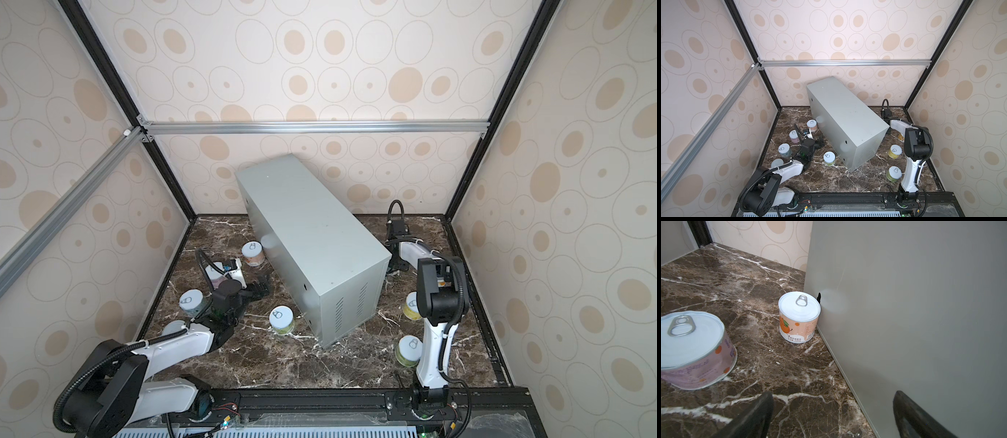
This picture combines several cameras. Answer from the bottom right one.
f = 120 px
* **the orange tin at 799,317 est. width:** 67 mm
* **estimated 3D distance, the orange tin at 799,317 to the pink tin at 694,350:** 128 mm
